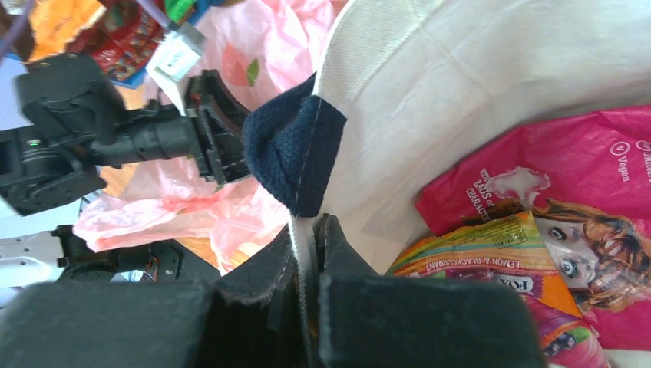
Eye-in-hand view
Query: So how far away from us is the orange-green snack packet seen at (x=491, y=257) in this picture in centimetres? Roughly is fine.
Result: 19cm.
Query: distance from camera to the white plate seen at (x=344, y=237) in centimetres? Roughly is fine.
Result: Not in frame.
